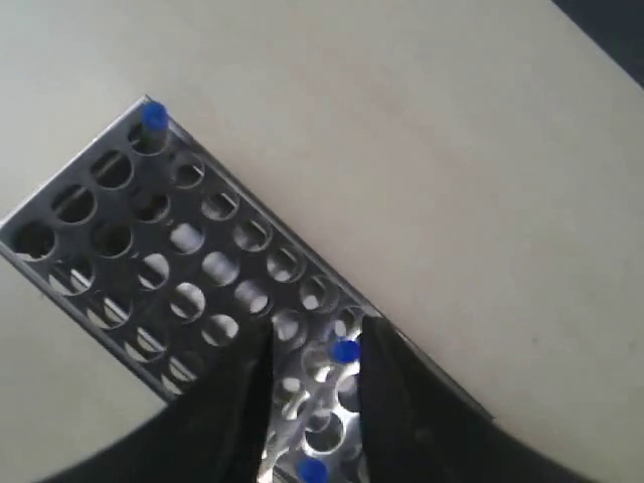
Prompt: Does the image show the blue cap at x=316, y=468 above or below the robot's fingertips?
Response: below

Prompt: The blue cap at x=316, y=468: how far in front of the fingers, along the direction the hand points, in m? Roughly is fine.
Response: 0.08

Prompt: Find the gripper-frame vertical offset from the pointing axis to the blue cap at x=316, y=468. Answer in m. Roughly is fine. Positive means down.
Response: 0.12

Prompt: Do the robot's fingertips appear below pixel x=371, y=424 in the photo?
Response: no

